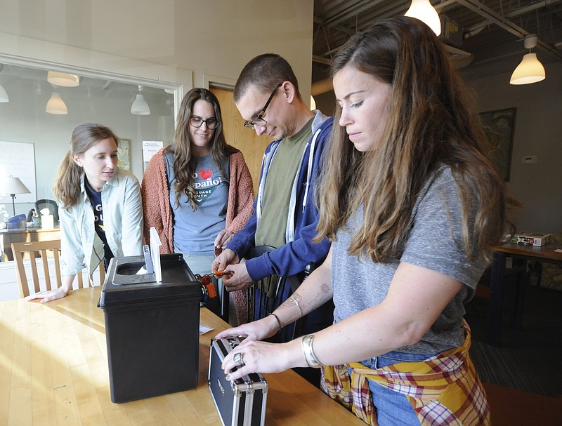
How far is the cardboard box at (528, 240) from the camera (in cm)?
298.4
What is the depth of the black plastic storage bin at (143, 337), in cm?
75.8
